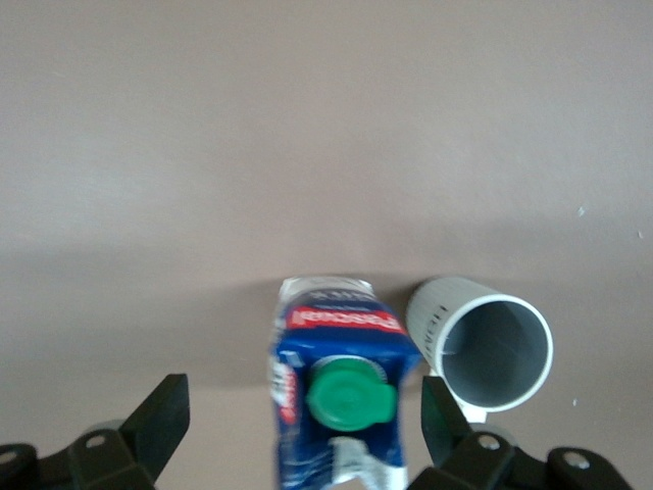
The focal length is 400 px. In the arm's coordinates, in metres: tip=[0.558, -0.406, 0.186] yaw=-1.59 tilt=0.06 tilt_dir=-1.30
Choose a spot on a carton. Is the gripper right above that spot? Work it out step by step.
Carton: at (337, 399)
Going straight down, the gripper lands at: (304, 396)
Offset right in the image ~ 0.013 m
Offset up in the image ~ 0.000 m
Image right, in the arm's axes = (cos(yaw), sin(yaw)) = (cos(-1.59), sin(-1.59)) = (-0.019, -1.000)
Image up, in the arm's axes = (-sin(yaw), cos(yaw)) = (1.000, -0.019)
Move = offset right * image right + offset up * image up = 0.013 * (-0.019, -1.000) + 0.000 * (1.000, -0.019) = (0.000, -0.013) m
New position = tip + move = (0.558, -0.406) + (0.000, -0.013) = (0.558, -0.419) m
Length of the move = sqrt(0.000**2 + (-0.013)**2) = 0.013 m
Lined up (within 0.02 m)? 0.013 < 0.02, so yes
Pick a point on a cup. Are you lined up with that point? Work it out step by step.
Cup: at (494, 352)
Going straight down, the gripper lands at: (304, 396)
Offset right in the image ~ 0.152 m
Offset up in the image ~ -0.035 m (as if seen from straight overhead; perspective puts the point's pixel above the landing spot)
Image right, in the arm's axes = (cos(yaw), sin(yaw)) = (cos(-1.59), sin(-1.59)) = (-0.019, -1.000)
Image up, in the arm's axes = (-sin(yaw), cos(yaw)) = (1.000, -0.019)
Move = offset right * image right + offset up * image up = 0.152 * (-0.019, -1.000) + (-0.035) * (1.000, -0.019) = (-0.038, -0.151) m
New position = tip + move = (0.558, -0.406) + (-0.038, -0.151) = (0.520, -0.557) m
Length of the move = sqrt((-0.038)**2 + (-0.151)**2) = 0.156 m
Lined up (within 0.02 m)? 0.156 >= 0.02, so no
